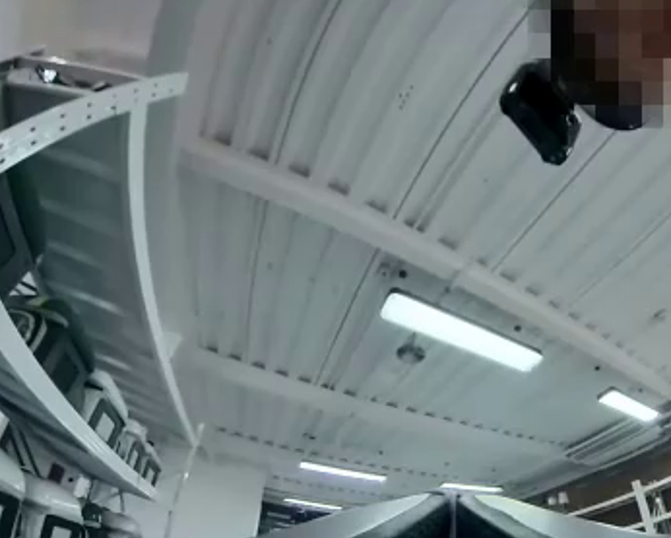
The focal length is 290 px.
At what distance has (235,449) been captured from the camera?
400.0 cm

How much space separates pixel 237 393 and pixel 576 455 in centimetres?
461.9

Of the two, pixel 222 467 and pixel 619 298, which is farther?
pixel 222 467

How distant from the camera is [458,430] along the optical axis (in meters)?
2.86

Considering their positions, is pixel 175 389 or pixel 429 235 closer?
pixel 175 389

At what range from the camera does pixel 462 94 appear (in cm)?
128.5

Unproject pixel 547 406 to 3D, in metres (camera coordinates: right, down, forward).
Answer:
(2.279, 1.460, 2.397)

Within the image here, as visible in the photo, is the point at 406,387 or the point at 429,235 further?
the point at 406,387

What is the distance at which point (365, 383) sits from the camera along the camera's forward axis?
2.75 metres

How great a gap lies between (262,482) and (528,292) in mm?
5159

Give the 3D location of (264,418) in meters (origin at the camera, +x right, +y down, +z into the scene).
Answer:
(-0.981, 1.786, 3.520)

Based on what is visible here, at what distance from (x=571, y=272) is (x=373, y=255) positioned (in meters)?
1.34

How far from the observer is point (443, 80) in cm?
127.9

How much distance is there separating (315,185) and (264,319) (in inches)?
48.99

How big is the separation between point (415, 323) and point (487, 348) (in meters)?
0.52

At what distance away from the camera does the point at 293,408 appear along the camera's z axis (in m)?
3.23

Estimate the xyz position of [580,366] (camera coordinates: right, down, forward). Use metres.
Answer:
(2.214, 0.804, 1.960)

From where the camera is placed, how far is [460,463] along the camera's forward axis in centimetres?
343.4

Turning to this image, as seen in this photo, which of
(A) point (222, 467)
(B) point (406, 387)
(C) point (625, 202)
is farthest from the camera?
(A) point (222, 467)

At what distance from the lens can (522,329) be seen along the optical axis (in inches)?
75.55

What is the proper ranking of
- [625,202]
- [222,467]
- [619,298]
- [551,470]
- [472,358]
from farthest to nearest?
1. [222,467]
2. [551,470]
3. [472,358]
4. [619,298]
5. [625,202]

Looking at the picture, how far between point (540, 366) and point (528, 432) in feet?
4.94

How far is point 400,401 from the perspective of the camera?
2.82 m
